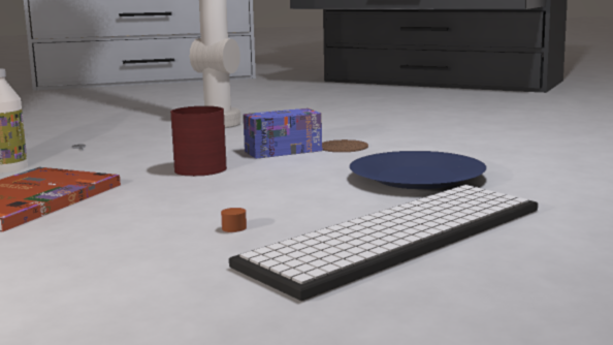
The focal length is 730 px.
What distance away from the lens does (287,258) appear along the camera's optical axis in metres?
0.827

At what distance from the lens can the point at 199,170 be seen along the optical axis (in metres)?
1.263

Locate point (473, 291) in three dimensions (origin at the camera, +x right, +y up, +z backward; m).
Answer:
(0.175, -0.125, -0.764)

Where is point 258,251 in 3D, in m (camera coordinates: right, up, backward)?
(-0.055, -0.091, -0.853)

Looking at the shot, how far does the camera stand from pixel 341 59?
2.389 m

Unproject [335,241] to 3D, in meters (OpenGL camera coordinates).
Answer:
(0.035, -0.082, -0.878)

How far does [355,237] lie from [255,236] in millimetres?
142

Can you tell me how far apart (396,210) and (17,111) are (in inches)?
28.97

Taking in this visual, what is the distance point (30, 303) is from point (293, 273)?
10.73 inches

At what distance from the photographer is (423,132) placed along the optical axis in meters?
1.580

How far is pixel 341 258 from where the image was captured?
822 mm

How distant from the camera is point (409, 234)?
89.1 centimetres

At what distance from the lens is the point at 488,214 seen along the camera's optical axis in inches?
37.92

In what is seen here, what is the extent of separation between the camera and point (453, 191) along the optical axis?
1.069 meters

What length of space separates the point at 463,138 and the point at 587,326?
0.858 m

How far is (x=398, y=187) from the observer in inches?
45.50
